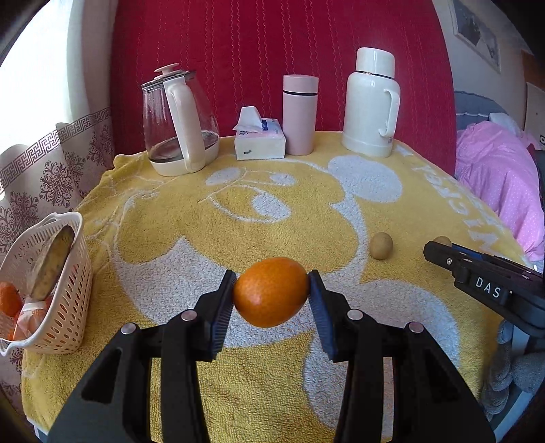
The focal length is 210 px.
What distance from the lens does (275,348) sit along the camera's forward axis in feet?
0.441

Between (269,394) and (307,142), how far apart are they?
395 millimetres

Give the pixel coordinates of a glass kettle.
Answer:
(177, 123)

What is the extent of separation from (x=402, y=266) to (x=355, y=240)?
6.1 centimetres

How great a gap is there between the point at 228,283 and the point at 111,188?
36.2 cm

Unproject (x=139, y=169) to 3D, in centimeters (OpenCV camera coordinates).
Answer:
(-27.3, -11.3, 36.7)

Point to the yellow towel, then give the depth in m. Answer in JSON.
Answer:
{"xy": [306, 204], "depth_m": 0.266}

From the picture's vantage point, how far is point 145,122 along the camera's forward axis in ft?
0.983

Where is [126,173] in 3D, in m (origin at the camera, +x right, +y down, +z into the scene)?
(-0.289, -0.100, 0.343)

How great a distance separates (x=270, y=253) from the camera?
20.7cm

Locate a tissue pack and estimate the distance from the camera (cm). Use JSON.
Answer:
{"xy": [258, 139], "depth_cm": 35.4}

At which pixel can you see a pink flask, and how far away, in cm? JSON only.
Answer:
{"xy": [300, 113], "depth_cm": 33.8}

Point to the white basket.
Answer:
[64, 292]

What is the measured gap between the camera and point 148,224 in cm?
24.0

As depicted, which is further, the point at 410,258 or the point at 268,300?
the point at 410,258

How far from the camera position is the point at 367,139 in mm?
385

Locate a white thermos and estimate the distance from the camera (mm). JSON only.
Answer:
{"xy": [371, 102], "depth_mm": 331}

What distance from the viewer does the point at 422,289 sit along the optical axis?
15.9 cm

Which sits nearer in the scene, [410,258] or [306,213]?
[410,258]

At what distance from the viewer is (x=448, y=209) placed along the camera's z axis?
0.250 metres

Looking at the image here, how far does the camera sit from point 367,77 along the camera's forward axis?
0.310 metres

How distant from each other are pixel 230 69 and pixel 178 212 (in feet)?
2.184
